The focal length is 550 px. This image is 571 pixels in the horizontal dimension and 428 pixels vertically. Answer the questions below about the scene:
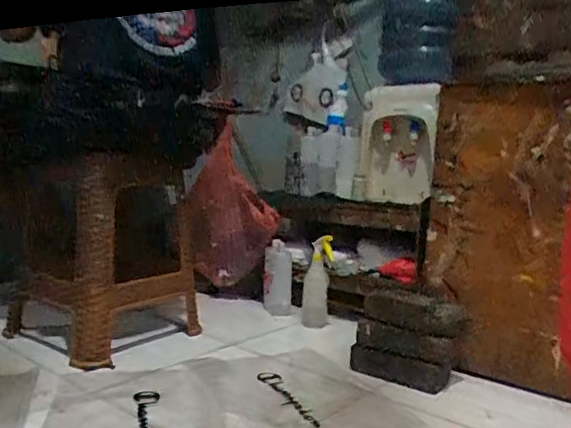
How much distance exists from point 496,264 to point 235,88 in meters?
0.728

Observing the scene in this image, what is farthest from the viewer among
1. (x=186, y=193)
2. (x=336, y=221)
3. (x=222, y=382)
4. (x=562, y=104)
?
(x=336, y=221)

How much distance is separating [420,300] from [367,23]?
25.32 inches

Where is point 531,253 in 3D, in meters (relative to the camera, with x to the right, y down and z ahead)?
(0.478, 0.076, 1.068)

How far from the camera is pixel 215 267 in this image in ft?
5.027

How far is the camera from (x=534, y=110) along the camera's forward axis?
3.401 feet

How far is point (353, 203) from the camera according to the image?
143.8cm

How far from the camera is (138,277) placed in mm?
1314

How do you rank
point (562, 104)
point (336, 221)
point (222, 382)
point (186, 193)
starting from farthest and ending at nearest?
1. point (336, 221)
2. point (186, 193)
3. point (222, 382)
4. point (562, 104)

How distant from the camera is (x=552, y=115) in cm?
101.9

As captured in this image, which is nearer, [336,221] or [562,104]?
[562,104]

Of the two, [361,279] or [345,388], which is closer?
[345,388]

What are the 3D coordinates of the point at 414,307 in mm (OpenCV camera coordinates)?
(262, 189, 1119)

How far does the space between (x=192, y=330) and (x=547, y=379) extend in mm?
805

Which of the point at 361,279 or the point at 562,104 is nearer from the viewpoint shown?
the point at 562,104

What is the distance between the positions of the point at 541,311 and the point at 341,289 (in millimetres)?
525

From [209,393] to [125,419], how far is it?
0.550 feet

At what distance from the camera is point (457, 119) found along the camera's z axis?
108.8 centimetres

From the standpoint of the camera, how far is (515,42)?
104.1 centimetres

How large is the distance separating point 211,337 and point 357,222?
1.560 ft

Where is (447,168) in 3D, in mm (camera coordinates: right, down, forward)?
(332, -93, 1130)

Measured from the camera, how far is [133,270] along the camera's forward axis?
1310 millimetres

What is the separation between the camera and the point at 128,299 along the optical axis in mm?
1327
